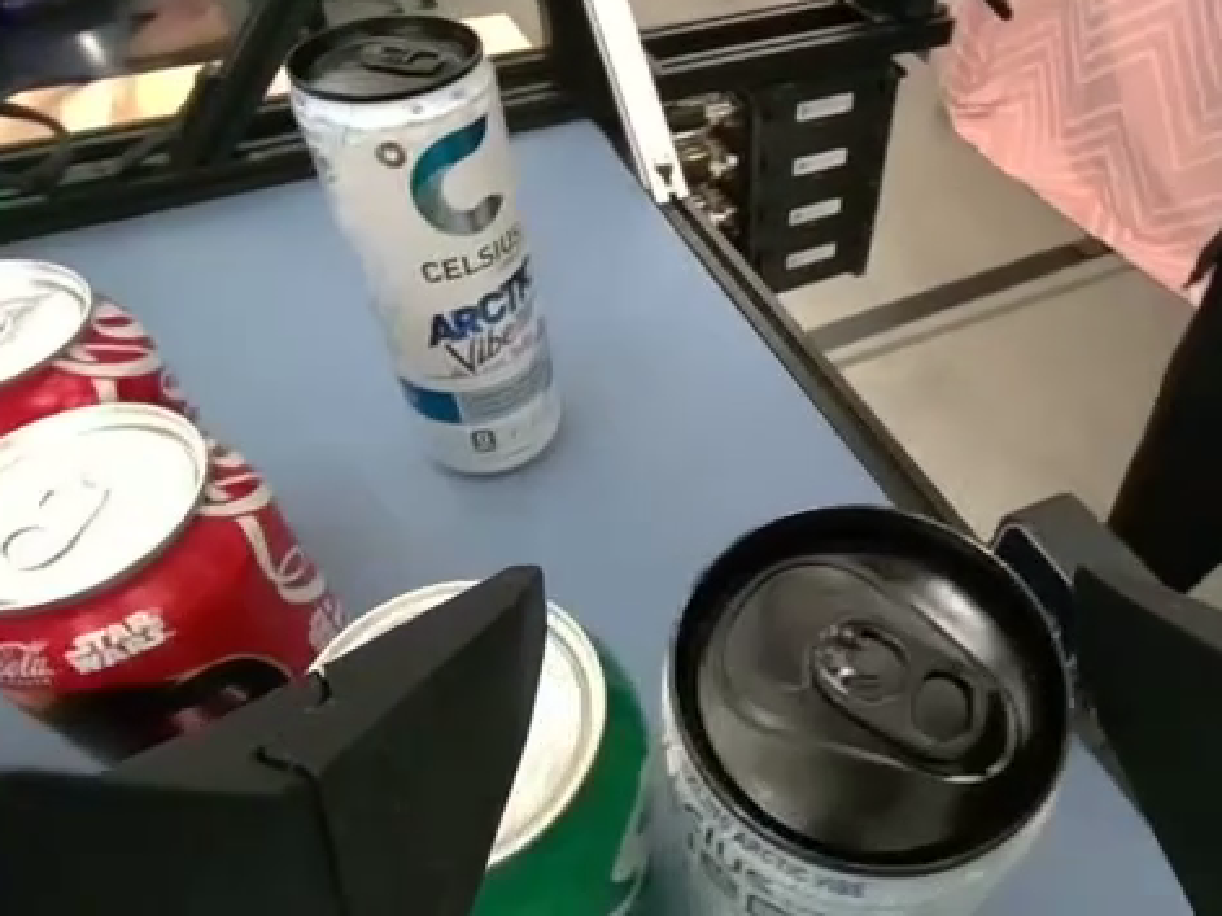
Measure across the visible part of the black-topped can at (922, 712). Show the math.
Real size ≈ 5.4 cm
Endpoints: (665, 712), (1067, 712)
Size in pixels = 1067 − 665 = 402 px
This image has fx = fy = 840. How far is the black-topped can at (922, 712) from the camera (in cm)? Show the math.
Distance from the camera = focal length × real size / size in pixels = 840 × 5.4 / 402 = 11.3 cm
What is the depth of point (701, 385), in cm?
37.4
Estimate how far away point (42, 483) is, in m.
0.178
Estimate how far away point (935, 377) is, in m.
1.710
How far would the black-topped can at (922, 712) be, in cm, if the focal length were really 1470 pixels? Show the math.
Distance from the camera = focal length × real size / size in pixels = 1470 × 5.4 / 402 = 19.7 cm
